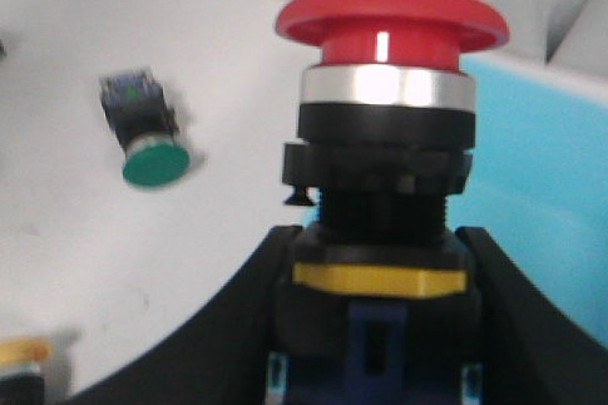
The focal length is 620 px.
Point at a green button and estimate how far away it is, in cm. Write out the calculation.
Pixel: (159, 162)
Opposite edges: (125, 163), (188, 163)
Span in pixels = 188 - 125 = 63 px
Physical span ≈ 3.6 cm
Depth = focal length × physical span / span in pixels = 620 × 3.6 / 63 = 35.4 cm
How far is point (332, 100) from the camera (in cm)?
9.8
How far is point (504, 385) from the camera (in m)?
0.066
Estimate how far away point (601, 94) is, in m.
0.485
